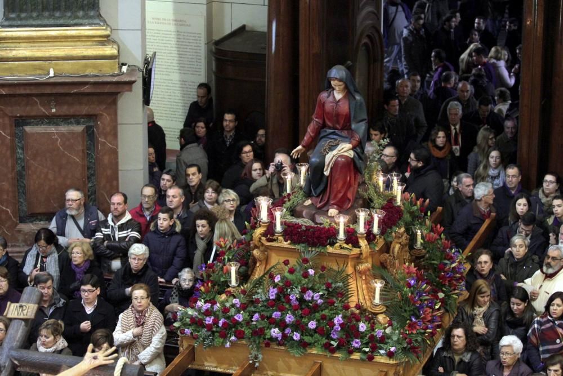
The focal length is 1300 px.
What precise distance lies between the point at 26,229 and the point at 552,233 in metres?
5.71

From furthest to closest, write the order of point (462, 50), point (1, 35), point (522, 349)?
point (462, 50), point (1, 35), point (522, 349)

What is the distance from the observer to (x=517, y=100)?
19.2 metres

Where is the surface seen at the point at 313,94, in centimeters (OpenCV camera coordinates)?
(39, -115, 1598)

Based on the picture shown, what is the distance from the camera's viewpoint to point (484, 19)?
2055 cm

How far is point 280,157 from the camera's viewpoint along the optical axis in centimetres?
1453

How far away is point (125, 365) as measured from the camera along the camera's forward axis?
21.7ft

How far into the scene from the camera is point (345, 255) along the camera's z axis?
37.9 ft

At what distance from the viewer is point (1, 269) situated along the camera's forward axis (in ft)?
40.8

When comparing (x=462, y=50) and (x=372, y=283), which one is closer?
(x=372, y=283)

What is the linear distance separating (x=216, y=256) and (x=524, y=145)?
4326 mm

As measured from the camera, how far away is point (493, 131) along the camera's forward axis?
1560 cm

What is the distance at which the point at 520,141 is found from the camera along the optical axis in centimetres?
1522

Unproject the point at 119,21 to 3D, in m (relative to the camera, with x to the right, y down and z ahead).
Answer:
(-1.80, -1.85, 14.48)

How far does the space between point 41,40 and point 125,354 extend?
162 inches

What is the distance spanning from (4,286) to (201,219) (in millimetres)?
2077

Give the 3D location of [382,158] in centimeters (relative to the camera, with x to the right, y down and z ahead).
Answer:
(116, -34, 1495)

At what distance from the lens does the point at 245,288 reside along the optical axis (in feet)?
38.7

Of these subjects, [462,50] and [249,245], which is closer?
[249,245]

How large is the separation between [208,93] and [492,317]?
6.79 metres

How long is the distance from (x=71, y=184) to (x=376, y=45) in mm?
5323

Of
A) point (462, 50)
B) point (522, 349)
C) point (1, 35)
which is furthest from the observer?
point (462, 50)
